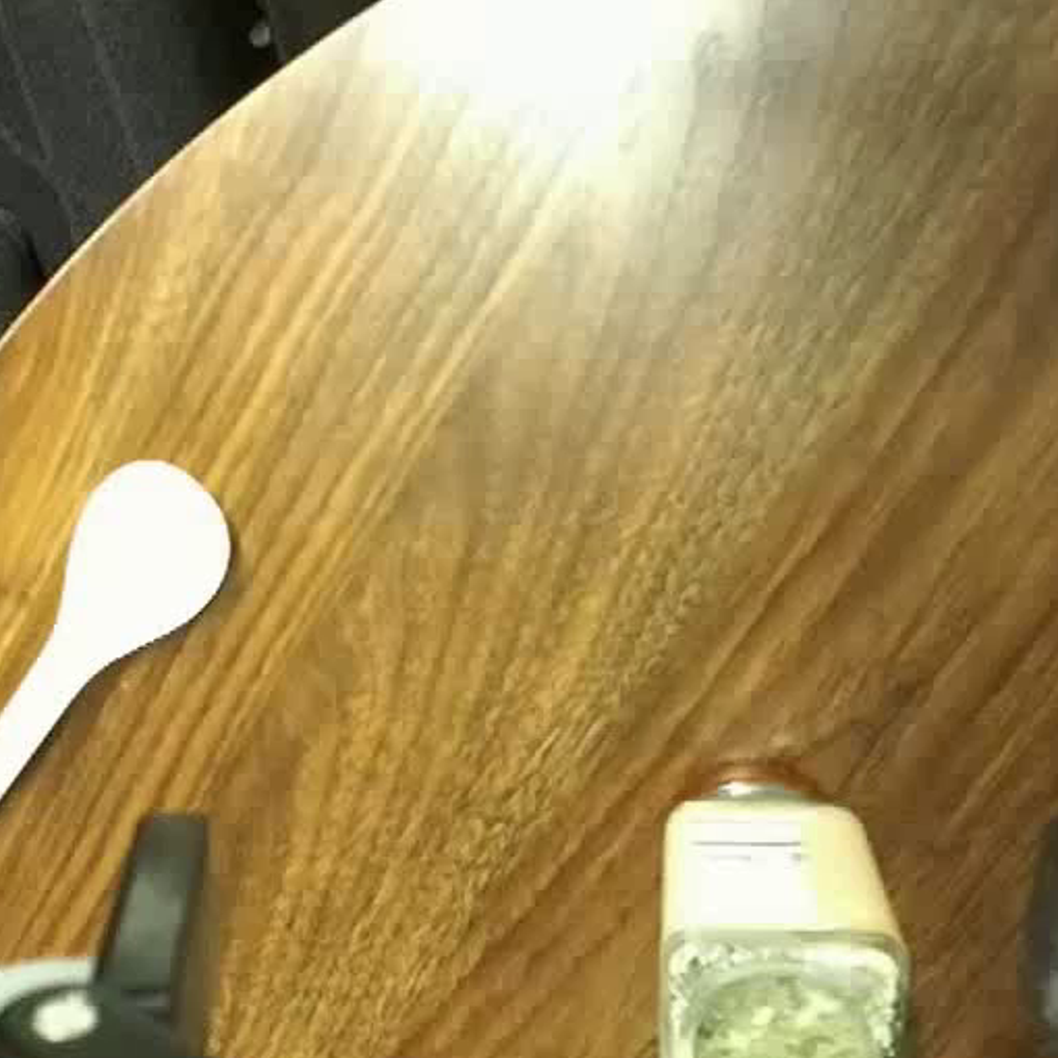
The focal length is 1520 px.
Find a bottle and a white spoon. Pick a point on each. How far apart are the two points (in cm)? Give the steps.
Bottle: pixel (785, 959), depth ≈ 26.6 cm
White spoon: pixel (148, 538), depth ≈ 37.0 cm
Gap in the image plane ≈ 15.0 cm
Depth gap = 37.0 - 26.6 = 10.4 cm
Distance = sqrt(gap in the image plane^2 + depth gap^2) = sqrt(15.0^2 + 10.4^2) = 18.3 cm
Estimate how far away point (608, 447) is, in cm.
35.0
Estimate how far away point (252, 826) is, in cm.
39.5
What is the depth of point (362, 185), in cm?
34.6
